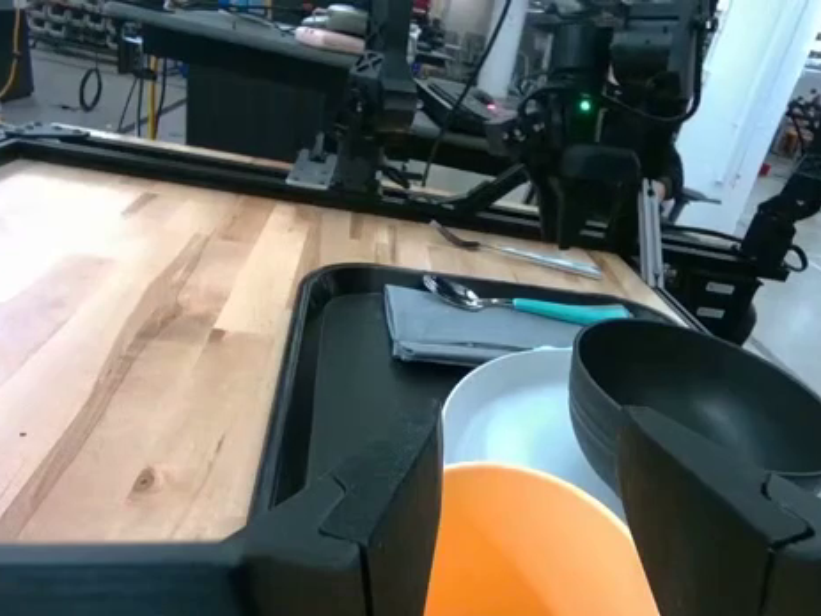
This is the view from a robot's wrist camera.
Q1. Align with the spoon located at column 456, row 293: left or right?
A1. left

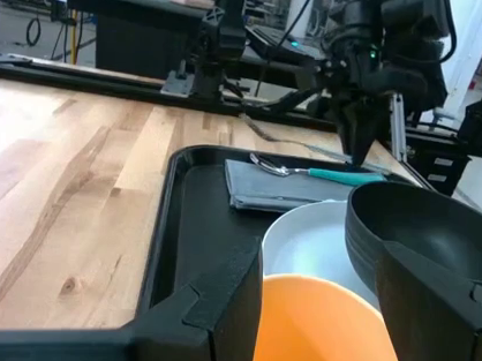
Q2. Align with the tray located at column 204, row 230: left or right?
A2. left

